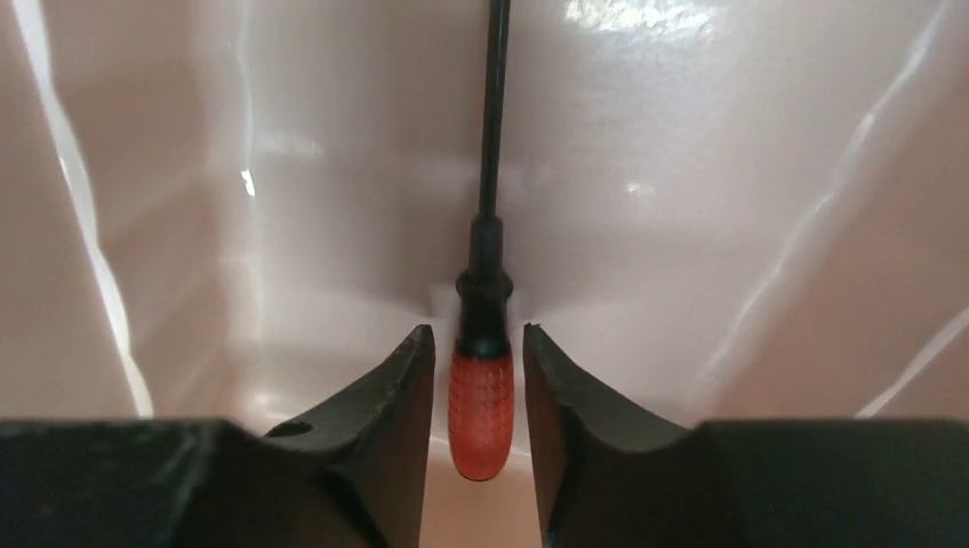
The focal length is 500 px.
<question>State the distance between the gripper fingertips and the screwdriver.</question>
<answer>0.4 inches</answer>
